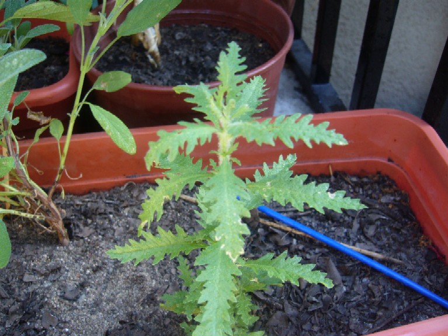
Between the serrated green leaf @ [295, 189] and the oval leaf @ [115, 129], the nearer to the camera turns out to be the serrated green leaf.
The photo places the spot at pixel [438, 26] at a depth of 67.9 cm.
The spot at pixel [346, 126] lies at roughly 61.7 cm from the camera.
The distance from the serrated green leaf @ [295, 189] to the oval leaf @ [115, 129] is 14.9 cm.
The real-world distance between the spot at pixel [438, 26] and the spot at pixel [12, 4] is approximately 38.5 cm.
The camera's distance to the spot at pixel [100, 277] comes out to 57.7 cm.
